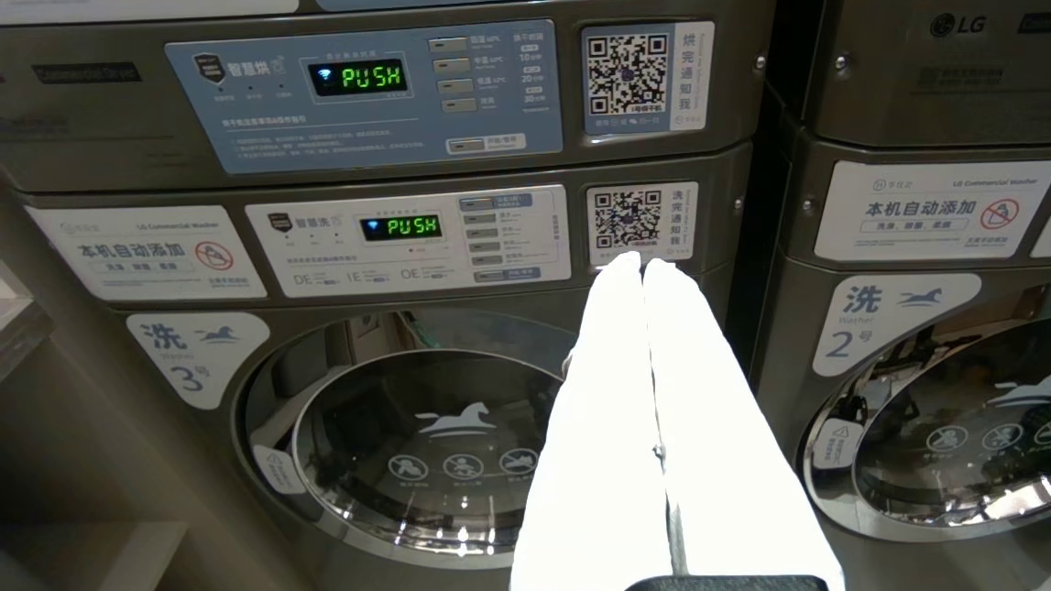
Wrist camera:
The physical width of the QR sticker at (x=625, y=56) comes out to 6 centimetres.
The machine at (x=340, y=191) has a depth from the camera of 52 centimetres.
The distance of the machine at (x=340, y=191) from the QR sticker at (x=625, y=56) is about 27 centimetres.
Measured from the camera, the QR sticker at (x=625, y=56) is 46 centimetres away.
